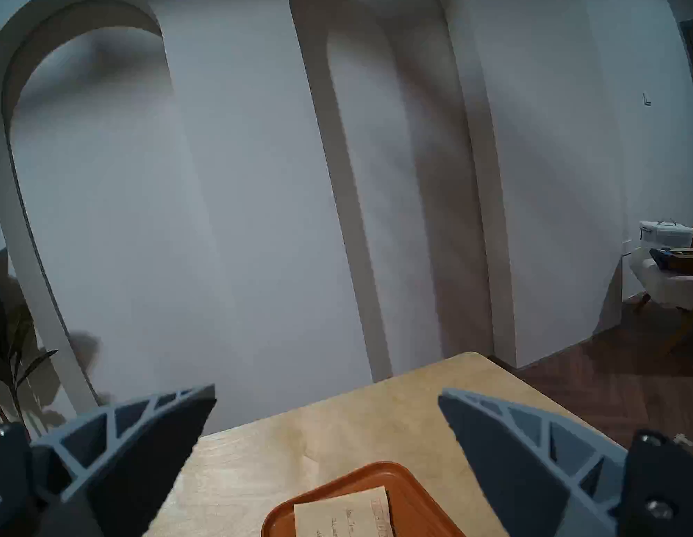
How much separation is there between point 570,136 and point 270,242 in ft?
5.41

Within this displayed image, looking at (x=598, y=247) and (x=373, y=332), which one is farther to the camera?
(x=598, y=247)

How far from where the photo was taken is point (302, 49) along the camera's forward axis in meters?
1.48

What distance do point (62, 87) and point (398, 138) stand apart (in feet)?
5.01

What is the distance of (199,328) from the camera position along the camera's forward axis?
1483 millimetres

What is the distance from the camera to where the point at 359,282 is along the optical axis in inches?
66.11

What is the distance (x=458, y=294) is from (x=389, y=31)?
1374 millimetres

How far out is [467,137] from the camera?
1756 millimetres

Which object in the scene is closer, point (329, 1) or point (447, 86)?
point (329, 1)

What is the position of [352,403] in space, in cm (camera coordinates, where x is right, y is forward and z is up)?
(1.2, 51.1, -20.9)

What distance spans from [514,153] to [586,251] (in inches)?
28.82

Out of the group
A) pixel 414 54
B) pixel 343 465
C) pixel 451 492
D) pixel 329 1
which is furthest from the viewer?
pixel 414 54

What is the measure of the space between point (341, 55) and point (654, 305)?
252.8cm

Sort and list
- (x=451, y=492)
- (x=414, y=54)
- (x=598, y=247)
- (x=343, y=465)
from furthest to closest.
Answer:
(x=598, y=247)
(x=414, y=54)
(x=343, y=465)
(x=451, y=492)

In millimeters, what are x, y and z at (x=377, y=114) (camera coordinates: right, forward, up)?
(151, 1610, 732)

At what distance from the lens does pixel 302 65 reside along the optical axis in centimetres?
129.6

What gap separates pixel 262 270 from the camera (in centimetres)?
137.5

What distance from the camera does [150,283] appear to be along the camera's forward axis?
140.3cm

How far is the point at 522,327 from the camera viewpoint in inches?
69.12

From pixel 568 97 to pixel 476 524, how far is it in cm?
210.1

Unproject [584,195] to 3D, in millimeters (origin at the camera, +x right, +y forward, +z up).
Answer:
(1303, 1774, 410)

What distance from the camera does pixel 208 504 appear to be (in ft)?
1.17

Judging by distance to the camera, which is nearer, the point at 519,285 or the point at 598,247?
the point at 519,285
